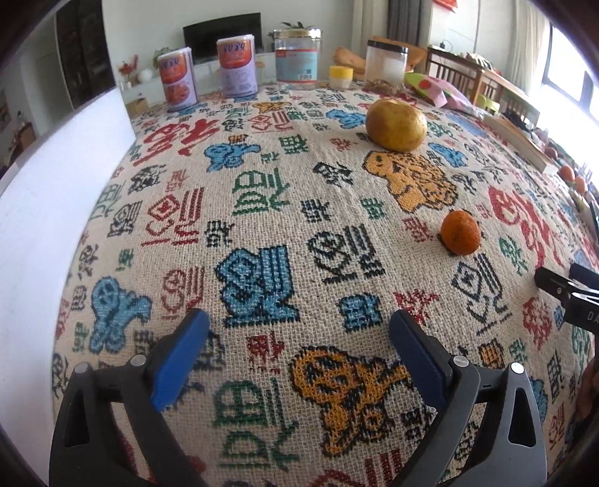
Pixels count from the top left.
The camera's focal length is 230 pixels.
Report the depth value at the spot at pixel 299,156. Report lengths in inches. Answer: 8.1 in
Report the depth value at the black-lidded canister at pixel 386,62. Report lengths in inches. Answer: 12.5 in
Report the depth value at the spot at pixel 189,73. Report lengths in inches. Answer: 11.4 in
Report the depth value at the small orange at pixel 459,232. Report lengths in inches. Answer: 4.9 in
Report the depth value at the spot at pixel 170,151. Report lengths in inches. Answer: 8.9 in
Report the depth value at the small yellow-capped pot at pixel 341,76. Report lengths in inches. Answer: 13.5 in
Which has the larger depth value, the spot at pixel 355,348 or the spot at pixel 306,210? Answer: The spot at pixel 306,210
